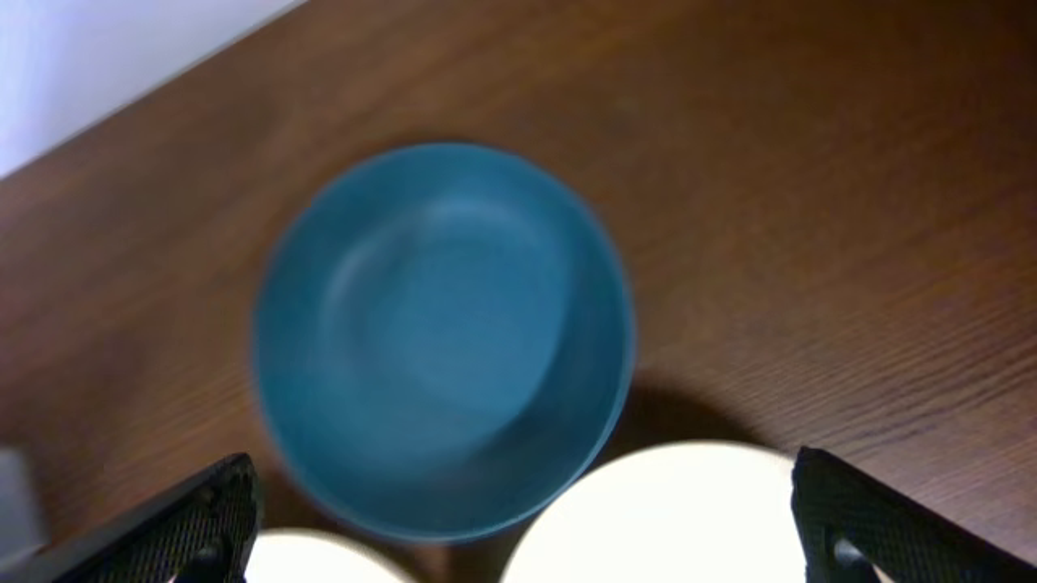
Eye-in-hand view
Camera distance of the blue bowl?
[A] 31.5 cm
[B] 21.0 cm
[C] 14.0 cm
[A]
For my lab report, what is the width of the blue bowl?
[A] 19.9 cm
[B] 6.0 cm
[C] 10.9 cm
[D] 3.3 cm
[A]
